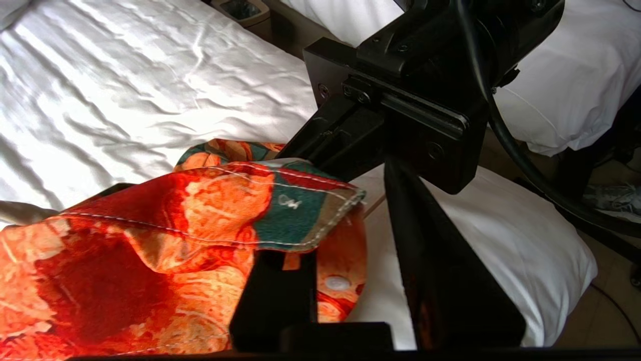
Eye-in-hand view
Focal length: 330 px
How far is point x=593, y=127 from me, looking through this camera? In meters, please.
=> 0.798 meters.
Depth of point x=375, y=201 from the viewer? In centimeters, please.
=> 41.9 centimeters.
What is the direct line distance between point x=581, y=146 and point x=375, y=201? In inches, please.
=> 30.7 inches.
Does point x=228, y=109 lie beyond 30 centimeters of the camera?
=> Yes.
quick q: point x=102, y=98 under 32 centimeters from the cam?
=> No.
